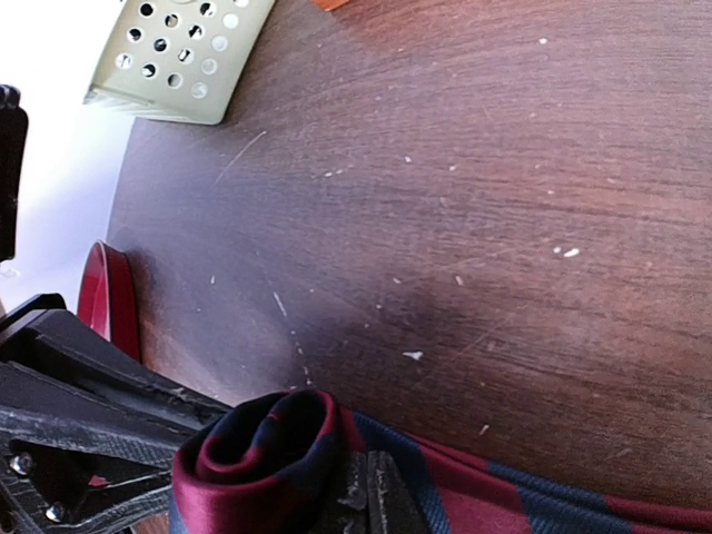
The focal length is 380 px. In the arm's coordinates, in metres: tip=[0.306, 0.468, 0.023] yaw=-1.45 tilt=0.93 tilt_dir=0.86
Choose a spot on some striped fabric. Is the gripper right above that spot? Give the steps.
Striped fabric: at (250, 475)
Spot straight below the gripper: (367, 467)
Offset right in the picture ≈ 0.000 m
Offset up in the picture ≈ 0.006 m (measured in the arm's xy plane; from this camera angle, the point appears below the landing spot)
Picture right, in the arm's axes = (cos(yaw), sin(yaw)) = (cos(-1.45), sin(-1.45)) = (0.121, -0.993)
Picture up, in the arm's axes = (-sin(yaw), cos(yaw)) = (0.993, 0.121)
Move = offset right * picture right + offset up * picture up = 0.000 * (0.121, -0.993) + 0.006 * (0.993, 0.121) = (0.006, 0.001) m
Target = tip + move = (0.306, 0.468) + (0.006, 0.001) = (0.312, 0.469) m
Length of the move = sqrt(0.006^2 + 0.001^2) = 0.006 m
Lined up (within 0.02 m)? 0.006 < 0.02, so yes
